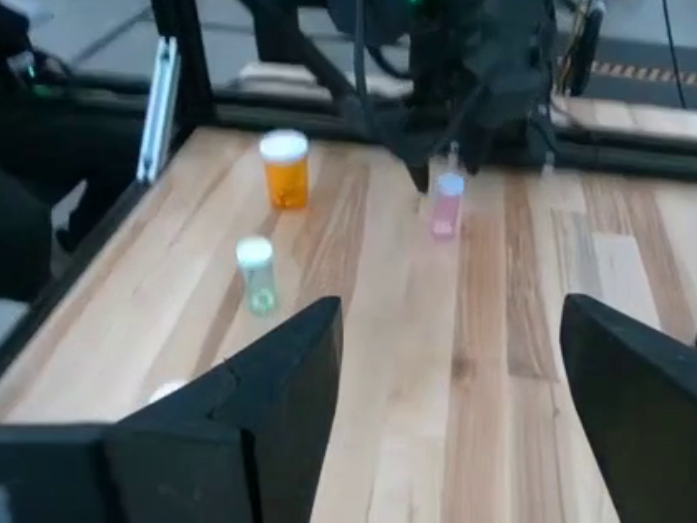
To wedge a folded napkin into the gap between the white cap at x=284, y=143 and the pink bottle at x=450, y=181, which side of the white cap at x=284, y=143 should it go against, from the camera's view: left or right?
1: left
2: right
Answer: 2
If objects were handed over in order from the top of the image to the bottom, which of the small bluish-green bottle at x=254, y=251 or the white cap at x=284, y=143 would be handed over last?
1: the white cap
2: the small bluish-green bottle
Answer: 2
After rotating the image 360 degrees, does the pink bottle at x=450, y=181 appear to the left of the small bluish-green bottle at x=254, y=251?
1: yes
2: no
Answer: 2
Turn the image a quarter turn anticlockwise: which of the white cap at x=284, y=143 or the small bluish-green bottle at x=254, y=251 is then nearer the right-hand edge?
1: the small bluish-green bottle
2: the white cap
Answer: 1
